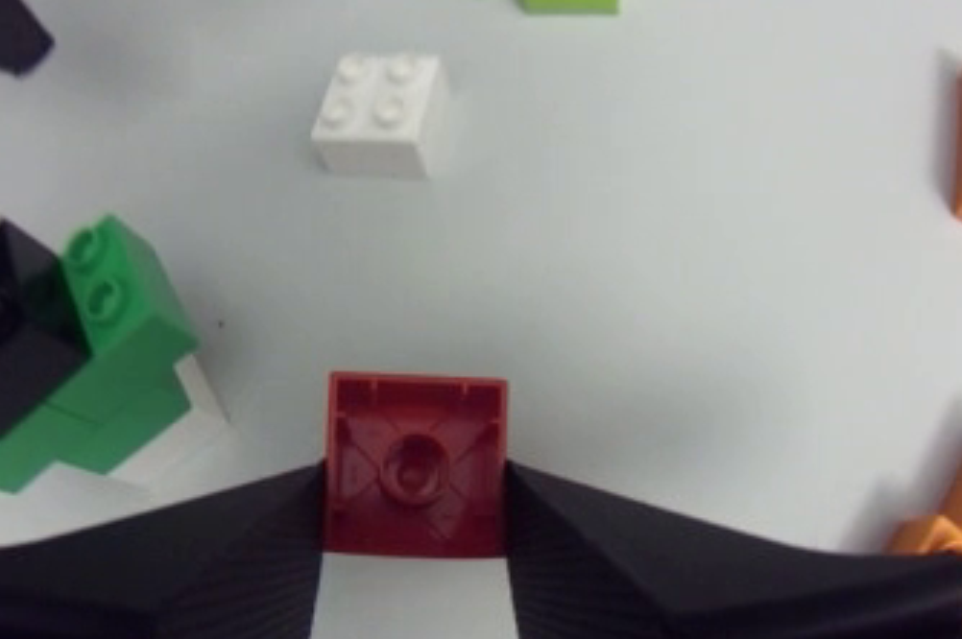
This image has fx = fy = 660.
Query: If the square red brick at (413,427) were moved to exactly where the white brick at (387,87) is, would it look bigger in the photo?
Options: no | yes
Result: no
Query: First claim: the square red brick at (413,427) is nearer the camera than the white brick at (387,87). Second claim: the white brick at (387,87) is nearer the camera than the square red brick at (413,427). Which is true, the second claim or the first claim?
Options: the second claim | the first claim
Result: the first claim
